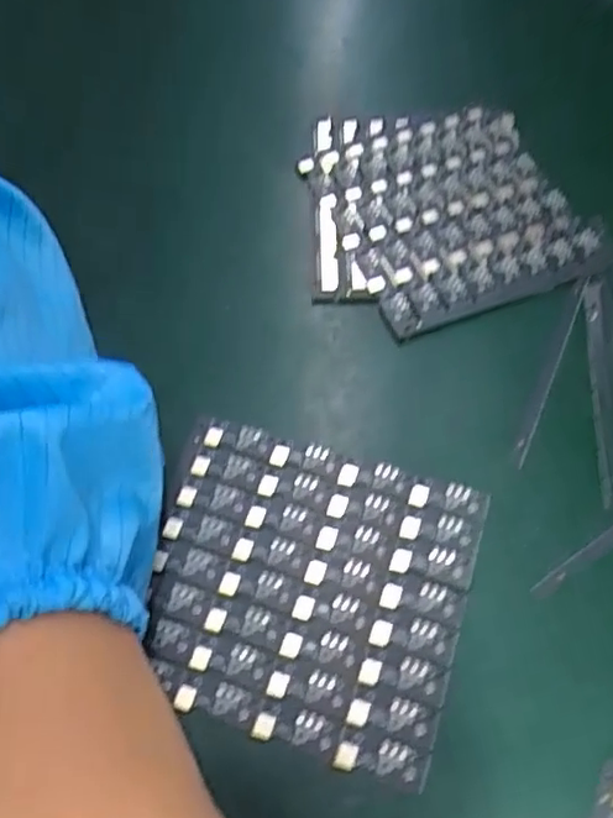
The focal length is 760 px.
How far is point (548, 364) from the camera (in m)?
0.28
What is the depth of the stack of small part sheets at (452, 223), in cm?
32.0
